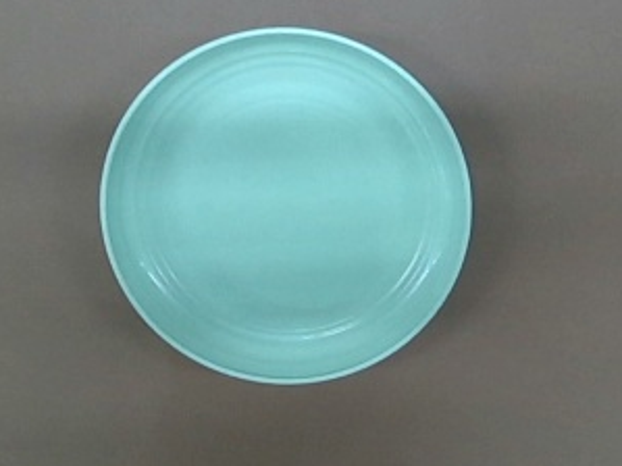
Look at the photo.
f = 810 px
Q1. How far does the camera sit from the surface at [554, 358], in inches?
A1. Approx. 19.0 in.

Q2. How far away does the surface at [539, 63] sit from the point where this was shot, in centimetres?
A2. Approx. 43.0 cm.

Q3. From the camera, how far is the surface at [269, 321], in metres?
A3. Approx. 0.469 m.

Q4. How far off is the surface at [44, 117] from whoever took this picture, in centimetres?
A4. Approx. 44.1 cm.

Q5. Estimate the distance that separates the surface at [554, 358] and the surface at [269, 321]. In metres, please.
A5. Approx. 0.172 m.

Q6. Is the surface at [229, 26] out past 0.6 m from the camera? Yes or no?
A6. No.

